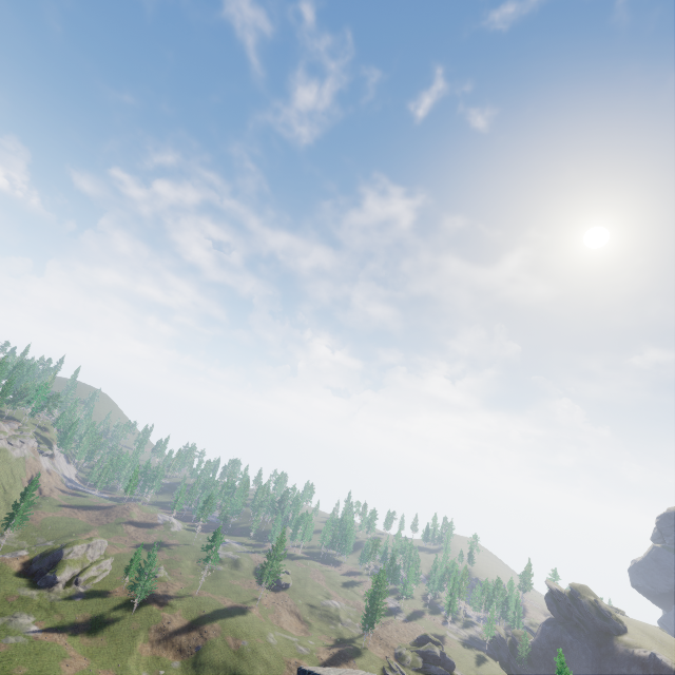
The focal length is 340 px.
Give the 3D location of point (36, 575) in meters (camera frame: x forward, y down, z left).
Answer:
(57.06, 40.21, 50.91)

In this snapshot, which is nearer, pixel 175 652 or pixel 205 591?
pixel 175 652

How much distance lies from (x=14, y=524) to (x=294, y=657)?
56.5 m

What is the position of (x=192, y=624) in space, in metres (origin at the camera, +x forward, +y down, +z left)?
(59.19, 50.40, 25.43)

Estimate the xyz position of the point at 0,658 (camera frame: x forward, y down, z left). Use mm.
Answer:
(40062, 38122, 40000)

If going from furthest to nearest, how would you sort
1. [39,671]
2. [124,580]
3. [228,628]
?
[124,580] → [228,628] → [39,671]

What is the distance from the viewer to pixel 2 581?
174 feet

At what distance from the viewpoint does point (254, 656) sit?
55531 mm

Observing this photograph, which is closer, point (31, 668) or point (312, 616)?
point (31, 668)

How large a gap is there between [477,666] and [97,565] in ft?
268

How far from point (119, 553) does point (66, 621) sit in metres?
26.0

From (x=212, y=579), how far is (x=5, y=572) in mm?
37450

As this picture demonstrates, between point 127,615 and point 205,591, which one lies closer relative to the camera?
point 127,615

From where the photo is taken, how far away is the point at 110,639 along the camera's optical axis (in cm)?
5053

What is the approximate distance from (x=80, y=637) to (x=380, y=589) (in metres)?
53.1

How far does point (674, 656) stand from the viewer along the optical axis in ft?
215

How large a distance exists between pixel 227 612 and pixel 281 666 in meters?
15.2

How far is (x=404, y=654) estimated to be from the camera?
67.8 metres

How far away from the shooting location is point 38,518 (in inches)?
2985

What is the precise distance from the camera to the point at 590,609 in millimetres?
77875

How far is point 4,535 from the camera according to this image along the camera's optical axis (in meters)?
67.2

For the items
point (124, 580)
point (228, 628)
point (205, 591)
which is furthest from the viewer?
point (205, 591)

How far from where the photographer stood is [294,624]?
72.8 meters
